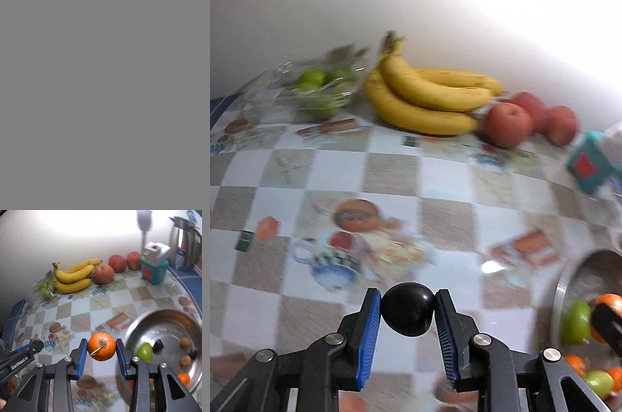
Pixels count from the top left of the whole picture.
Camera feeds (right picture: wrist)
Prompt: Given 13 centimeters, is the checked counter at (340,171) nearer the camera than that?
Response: Nope

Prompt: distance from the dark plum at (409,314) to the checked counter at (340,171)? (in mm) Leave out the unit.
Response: 213

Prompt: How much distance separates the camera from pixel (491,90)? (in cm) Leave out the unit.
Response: 33.2

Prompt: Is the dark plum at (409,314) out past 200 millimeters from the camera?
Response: Nope

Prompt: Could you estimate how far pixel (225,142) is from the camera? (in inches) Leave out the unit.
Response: 11.0

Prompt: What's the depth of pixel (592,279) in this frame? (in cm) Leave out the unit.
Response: 24.8

